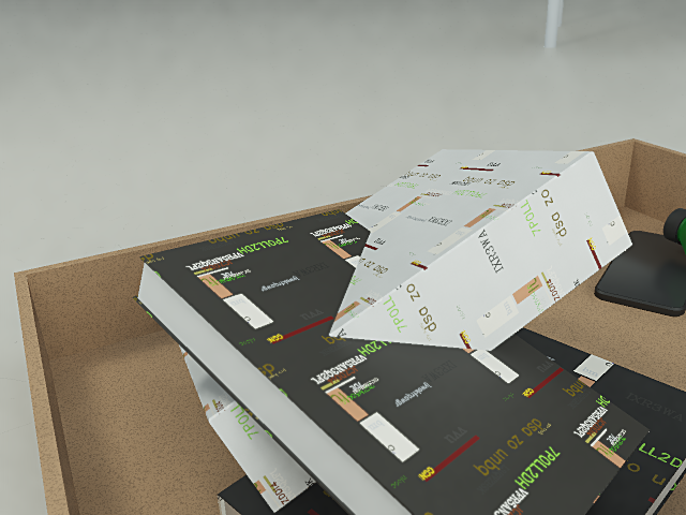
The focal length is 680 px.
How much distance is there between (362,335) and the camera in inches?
12.30

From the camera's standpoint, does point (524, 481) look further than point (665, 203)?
No

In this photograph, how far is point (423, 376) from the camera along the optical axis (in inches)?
11.94

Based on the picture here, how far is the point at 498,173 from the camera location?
1.250 ft

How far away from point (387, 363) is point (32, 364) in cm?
20.3

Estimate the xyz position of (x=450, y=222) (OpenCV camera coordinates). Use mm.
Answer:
(56, -18, 352)

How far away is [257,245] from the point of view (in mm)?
354

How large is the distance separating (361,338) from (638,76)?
1231 mm

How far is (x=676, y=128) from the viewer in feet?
3.287

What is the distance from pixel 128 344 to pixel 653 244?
0.471 m

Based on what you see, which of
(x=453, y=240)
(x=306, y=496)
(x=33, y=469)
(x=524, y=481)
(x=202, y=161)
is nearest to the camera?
(x=524, y=481)

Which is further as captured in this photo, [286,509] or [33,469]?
[33,469]

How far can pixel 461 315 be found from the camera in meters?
0.328

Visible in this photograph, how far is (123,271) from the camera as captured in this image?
0.504 m

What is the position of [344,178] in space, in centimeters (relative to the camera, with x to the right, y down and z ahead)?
(0.2, -9.9, 85.4)

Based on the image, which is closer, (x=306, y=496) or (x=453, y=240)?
(x=453, y=240)

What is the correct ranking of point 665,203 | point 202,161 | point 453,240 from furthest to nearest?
point 202,161, point 665,203, point 453,240

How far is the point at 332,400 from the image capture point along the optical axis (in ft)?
0.891

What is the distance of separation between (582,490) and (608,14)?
2.243m

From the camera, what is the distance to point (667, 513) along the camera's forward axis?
0.355 m

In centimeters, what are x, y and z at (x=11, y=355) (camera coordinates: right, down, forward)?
(-25.3, 7.5, 51.7)

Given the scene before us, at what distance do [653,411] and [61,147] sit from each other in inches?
35.83

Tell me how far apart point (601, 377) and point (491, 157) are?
0.518ft
